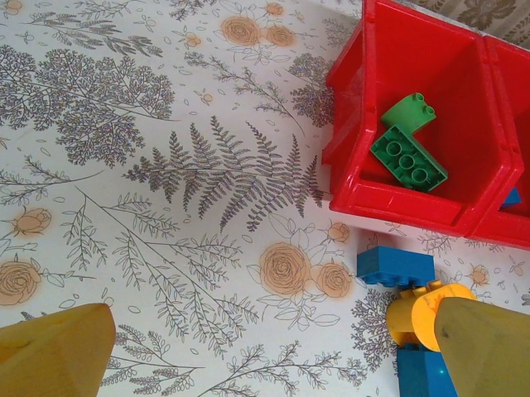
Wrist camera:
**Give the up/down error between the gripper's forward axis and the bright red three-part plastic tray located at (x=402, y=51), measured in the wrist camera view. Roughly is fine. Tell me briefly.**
You need 7cm up.

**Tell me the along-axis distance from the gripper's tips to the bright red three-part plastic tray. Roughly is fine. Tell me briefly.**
Still 26cm.

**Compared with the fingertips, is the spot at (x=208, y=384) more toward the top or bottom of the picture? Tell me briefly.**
The spot at (x=208, y=384) is nearer the bottom of the picture than the fingertips.

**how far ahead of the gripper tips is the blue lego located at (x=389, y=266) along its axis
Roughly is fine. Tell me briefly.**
12cm ahead.

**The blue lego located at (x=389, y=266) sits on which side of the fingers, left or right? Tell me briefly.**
Hmm, right.

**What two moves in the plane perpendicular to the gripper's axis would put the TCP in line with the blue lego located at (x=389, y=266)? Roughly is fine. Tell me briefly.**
You'd move 9cm to the right and 7cm down.

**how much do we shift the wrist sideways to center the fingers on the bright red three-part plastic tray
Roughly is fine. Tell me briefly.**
It comes to 12cm to the right.

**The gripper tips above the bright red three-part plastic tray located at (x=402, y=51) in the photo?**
No.

